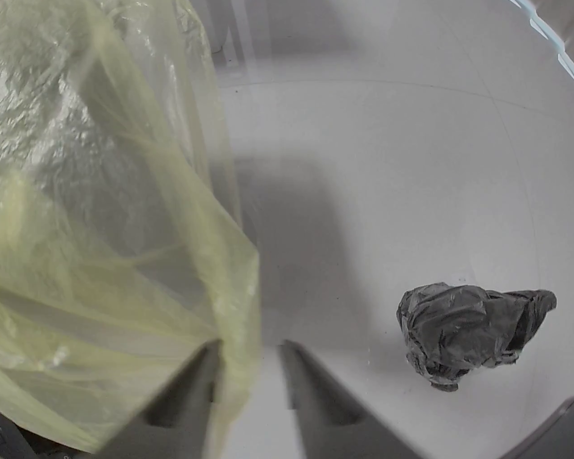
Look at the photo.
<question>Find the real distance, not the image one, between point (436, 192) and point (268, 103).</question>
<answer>26.7 centimeters</answer>
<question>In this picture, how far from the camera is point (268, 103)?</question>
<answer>31.7 centimeters</answer>
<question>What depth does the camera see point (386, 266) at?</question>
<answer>27.4 centimeters</answer>
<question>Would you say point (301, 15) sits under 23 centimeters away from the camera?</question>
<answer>no</answer>
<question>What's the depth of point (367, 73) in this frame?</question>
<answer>33.1 centimeters</answer>
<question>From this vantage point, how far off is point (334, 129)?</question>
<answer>30.8 centimeters</answer>
